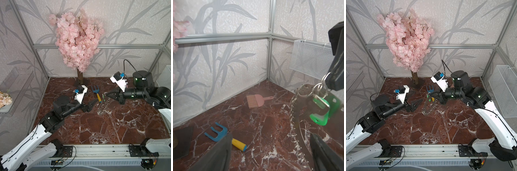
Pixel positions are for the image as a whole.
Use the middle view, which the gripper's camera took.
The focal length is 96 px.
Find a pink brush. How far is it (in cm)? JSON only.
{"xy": [257, 101], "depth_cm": 68.1}
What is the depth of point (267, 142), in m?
0.47
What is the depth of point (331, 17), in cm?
55.4
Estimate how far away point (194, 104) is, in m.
0.56
